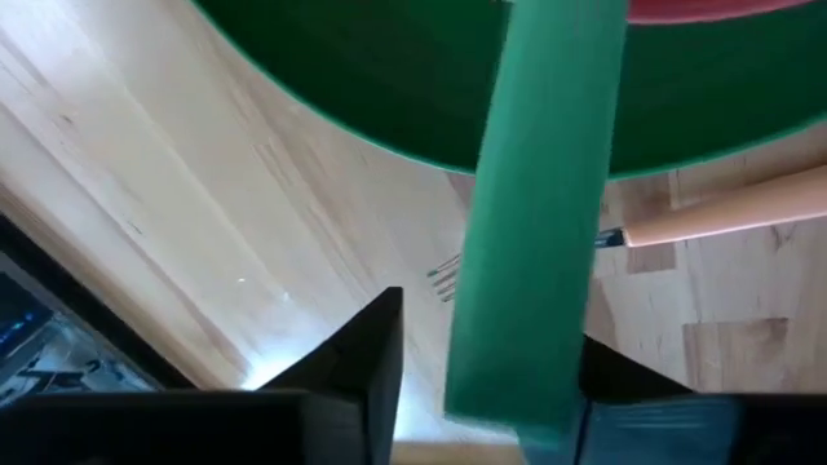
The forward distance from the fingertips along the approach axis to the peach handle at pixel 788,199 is 6.0 centimeters.
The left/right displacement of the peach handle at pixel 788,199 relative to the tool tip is 13.5 centimeters to the right.
